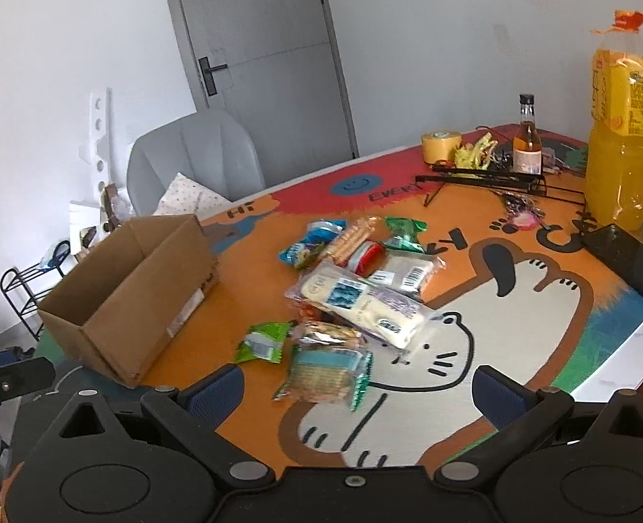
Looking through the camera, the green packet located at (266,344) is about 12.9 inches away.
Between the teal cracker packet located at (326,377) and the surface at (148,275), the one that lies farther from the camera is the surface at (148,275).
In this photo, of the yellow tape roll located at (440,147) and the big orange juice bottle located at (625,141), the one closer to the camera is the big orange juice bottle.
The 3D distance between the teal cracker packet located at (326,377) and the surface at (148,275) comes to 8.8 inches.
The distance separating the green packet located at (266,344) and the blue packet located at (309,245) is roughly 6.3 inches.
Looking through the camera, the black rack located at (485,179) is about 20.6 inches away.
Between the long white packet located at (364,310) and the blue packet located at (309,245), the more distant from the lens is the blue packet.
